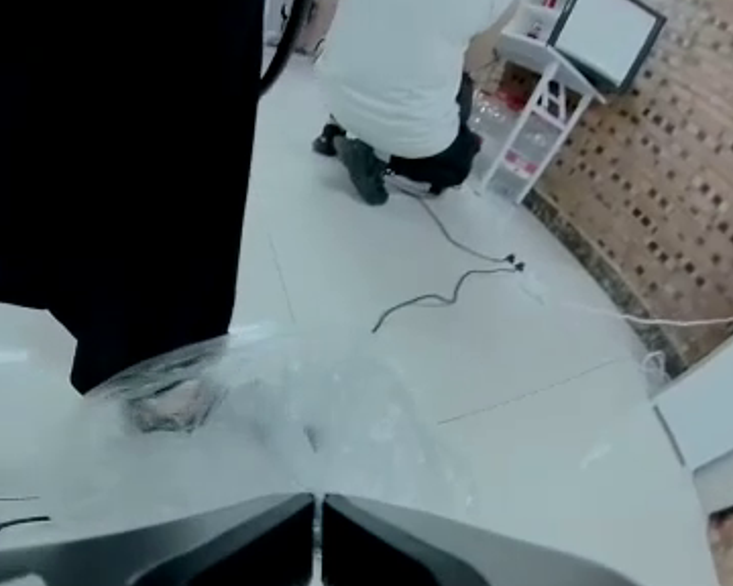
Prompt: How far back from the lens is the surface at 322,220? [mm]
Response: 859mm

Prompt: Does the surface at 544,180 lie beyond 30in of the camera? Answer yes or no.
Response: Yes

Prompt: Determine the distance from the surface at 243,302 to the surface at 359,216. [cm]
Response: 50.7cm

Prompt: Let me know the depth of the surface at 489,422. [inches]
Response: 22.4in

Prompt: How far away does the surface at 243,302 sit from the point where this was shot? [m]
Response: 0.558m

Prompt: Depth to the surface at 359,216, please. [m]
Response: 0.945m

